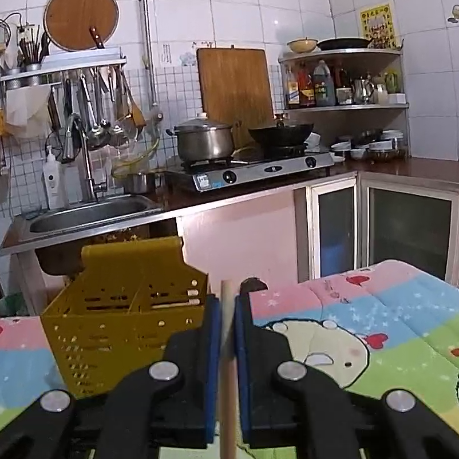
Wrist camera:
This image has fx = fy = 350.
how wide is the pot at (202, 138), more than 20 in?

No

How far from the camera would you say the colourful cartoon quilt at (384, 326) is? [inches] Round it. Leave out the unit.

15

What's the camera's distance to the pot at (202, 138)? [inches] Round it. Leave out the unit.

56

